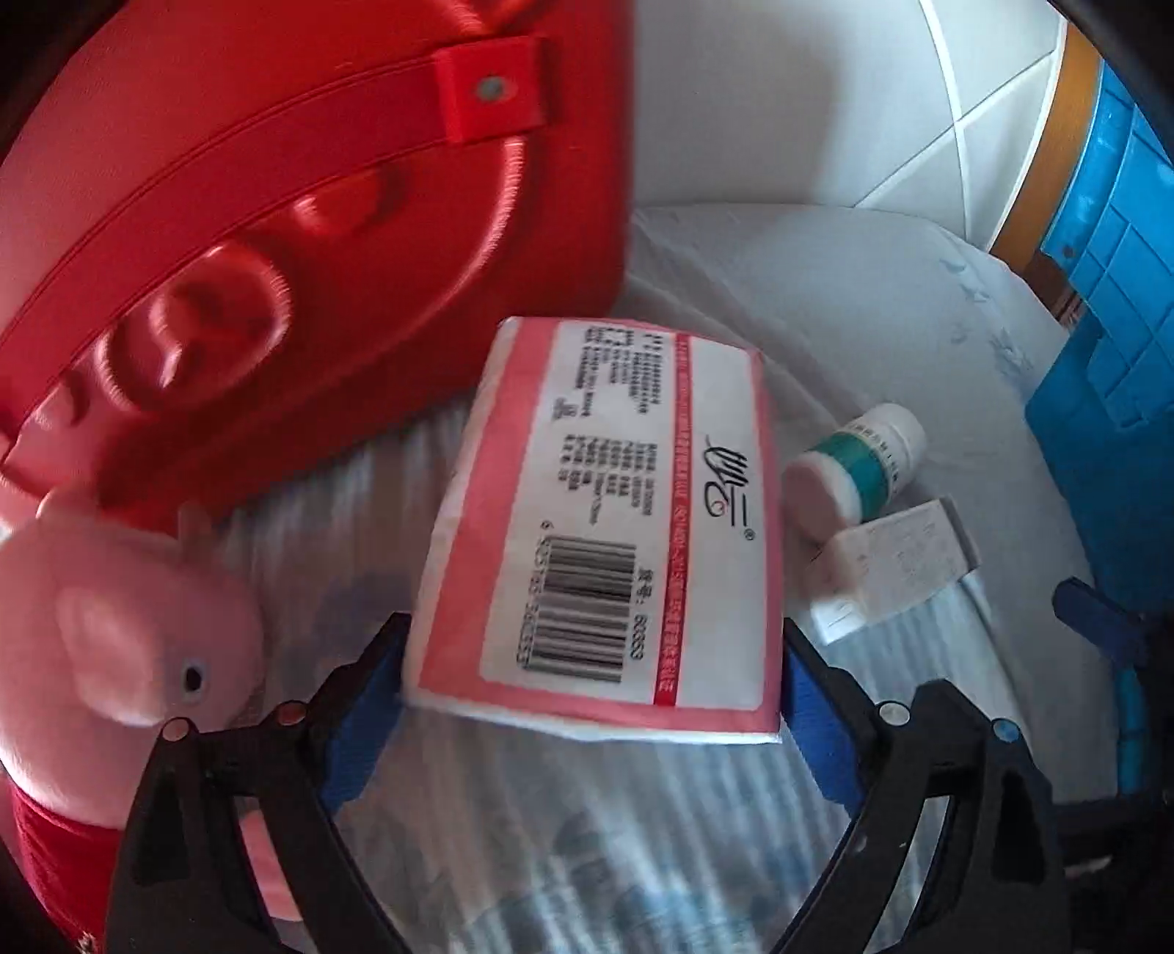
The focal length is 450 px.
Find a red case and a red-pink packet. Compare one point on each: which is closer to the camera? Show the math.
Red case: pixel (275, 227), depth: about 6.6 cm
Red-pink packet: pixel (601, 591), depth: about 8.7 cm
Comparison: 6.6 < 8.7
Closer: red case
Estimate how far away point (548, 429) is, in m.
0.101
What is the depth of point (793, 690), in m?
0.082
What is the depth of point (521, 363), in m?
0.109
